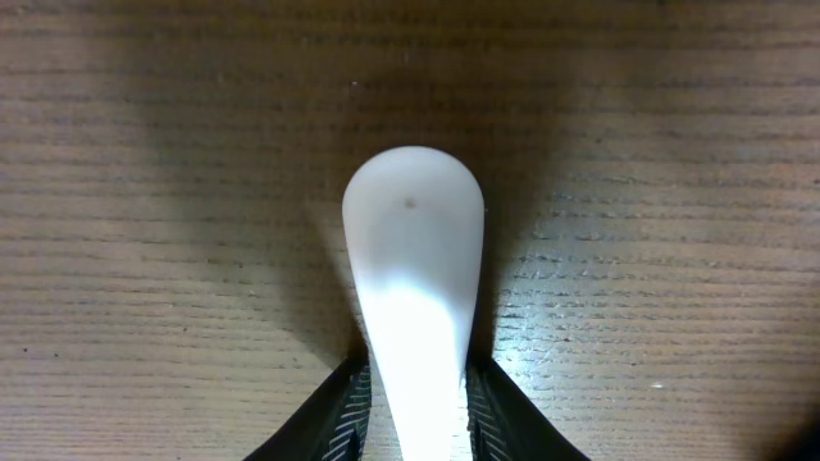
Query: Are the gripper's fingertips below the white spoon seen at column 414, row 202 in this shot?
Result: yes
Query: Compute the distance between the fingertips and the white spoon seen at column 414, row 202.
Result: 2 in
